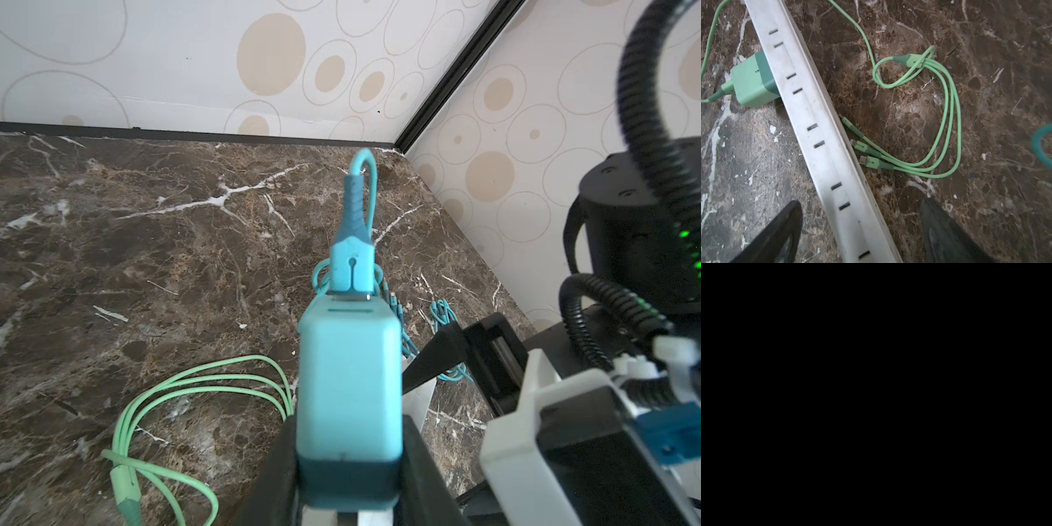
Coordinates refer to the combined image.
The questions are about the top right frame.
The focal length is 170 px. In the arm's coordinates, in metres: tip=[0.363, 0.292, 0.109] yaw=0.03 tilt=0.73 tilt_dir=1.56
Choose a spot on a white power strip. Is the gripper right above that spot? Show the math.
White power strip: at (813, 109)
Spot straight below the gripper: (860, 202)
Error right in the image ~ -0.035 m
Error up in the image ~ 0.059 m
Image right, in the arm's axes = (cos(yaw), sin(yaw)) = (cos(0.03), sin(0.03)) = (1.000, 0.030)
Image up, in the arm's axes = (-sin(yaw), cos(yaw)) = (-0.030, 1.000)
Move = error right * image right + error up * image up = -0.035 * (1.000, 0.030) + 0.059 * (-0.030, 1.000) = (-0.037, 0.058) m
New position = tip + move = (0.363, 0.292) + (-0.037, 0.058) = (0.326, 0.350) m
Distance to move = sqrt((-0.037)**2 + 0.058**2) = 0.069 m
Lined up (within 0.02 m)? 0.069 >= 0.02, so no
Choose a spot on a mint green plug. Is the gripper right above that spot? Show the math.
Mint green plug: at (751, 80)
Spot straight below the gripper: (860, 202)
Error right in the image ~ -0.104 m
Error up in the image ~ 0.093 m
Image right, in the arm's axes = (cos(yaw), sin(yaw)) = (cos(0.03), sin(0.03)) = (1.000, 0.030)
Image up, in the arm's axes = (-sin(yaw), cos(yaw)) = (-0.030, 1.000)
Move = error right * image right + error up * image up = -0.104 * (1.000, 0.030) + 0.093 * (-0.030, 1.000) = (-0.107, 0.090) m
New position = tip + move = (0.363, 0.292) + (-0.107, 0.090) = (0.256, 0.382) m
Distance to move = sqrt((-0.107)**2 + 0.090**2) = 0.140 m
Lined up (within 0.02 m)? 0.140 >= 0.02, so no
